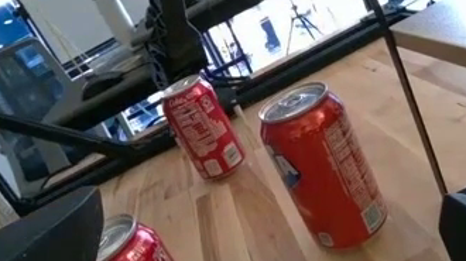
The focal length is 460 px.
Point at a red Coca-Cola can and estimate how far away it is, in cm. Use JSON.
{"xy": [309, 140], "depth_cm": 32.0}
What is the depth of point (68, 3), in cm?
330.4
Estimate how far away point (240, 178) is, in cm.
55.4
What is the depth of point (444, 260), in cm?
31.0
